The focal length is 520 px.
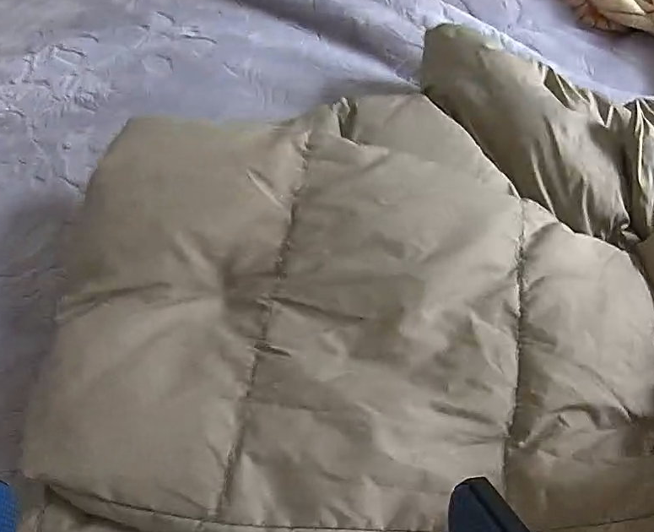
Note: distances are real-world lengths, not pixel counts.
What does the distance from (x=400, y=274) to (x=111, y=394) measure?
0.117m

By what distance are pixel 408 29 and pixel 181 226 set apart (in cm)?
26.5

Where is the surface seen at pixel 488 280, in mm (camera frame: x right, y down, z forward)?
(66, 5, 208)

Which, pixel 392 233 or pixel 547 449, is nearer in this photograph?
pixel 547 449

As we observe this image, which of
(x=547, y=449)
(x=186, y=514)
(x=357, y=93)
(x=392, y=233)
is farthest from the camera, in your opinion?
(x=357, y=93)

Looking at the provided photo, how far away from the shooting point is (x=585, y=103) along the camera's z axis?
11.11 inches

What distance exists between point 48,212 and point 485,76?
24.4cm

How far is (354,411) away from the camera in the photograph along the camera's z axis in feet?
0.595

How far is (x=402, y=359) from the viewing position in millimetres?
191

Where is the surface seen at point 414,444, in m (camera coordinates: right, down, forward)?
(0.033, 0.063, 0.178)

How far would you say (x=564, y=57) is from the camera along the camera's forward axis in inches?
16.36

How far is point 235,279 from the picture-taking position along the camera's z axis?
0.200 meters

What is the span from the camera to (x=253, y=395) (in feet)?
0.575

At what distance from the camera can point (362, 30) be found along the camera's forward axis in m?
0.364

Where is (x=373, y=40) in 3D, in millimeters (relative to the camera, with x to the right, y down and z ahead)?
(39, -165, 360)

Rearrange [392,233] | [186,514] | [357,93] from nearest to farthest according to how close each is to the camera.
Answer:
1. [186,514]
2. [392,233]
3. [357,93]

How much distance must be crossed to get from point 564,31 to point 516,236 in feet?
1.134

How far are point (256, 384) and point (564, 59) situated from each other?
410 millimetres

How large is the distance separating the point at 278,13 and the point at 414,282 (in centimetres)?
27.5

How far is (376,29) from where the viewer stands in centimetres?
36.5

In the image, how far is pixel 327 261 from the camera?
0.682 ft

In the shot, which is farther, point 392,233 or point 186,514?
point 392,233

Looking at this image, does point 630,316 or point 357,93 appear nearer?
point 630,316
